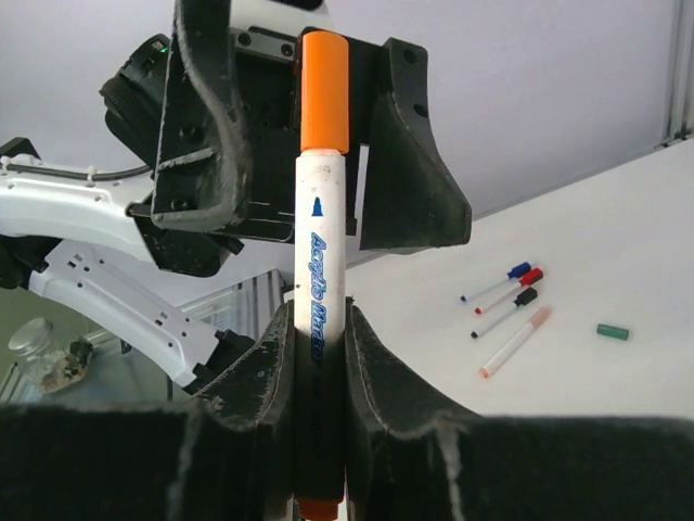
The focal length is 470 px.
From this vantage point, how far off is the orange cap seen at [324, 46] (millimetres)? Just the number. 119
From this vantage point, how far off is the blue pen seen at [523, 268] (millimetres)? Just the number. 636
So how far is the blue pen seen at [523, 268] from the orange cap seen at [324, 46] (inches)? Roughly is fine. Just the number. 23
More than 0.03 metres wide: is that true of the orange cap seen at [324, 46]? no
